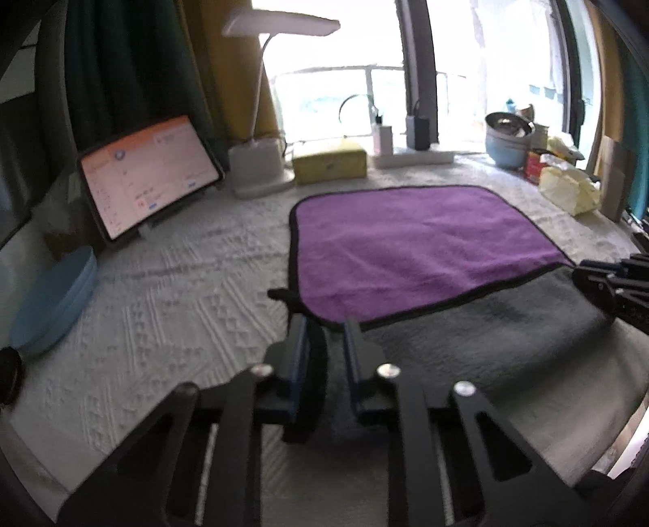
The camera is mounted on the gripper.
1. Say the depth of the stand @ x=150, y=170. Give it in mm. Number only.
324
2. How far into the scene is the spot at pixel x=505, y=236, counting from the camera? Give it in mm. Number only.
213
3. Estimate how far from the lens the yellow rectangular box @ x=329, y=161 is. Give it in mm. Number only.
371
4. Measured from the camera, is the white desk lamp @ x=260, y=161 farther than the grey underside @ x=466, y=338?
Yes.
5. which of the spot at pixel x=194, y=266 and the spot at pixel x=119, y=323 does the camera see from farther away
spot at pixel x=194, y=266
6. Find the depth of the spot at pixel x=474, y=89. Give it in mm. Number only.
1484
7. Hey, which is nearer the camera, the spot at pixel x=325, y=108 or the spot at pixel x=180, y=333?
spot at pixel x=180, y=333
